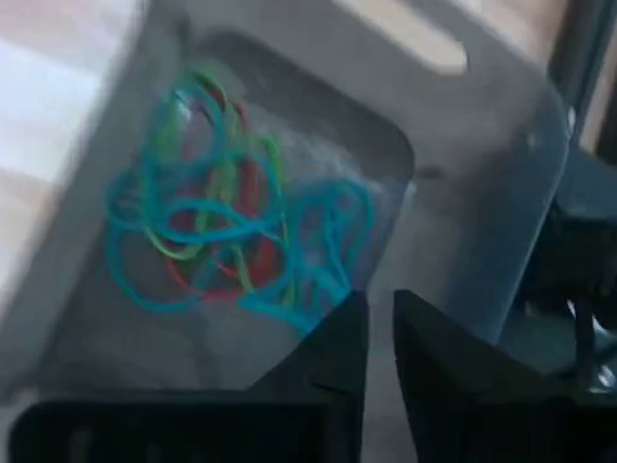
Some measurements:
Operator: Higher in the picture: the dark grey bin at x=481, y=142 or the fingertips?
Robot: The dark grey bin at x=481, y=142
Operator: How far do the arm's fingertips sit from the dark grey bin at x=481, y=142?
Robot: Roughly 6.1 in
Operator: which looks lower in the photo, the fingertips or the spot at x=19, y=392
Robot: The spot at x=19, y=392
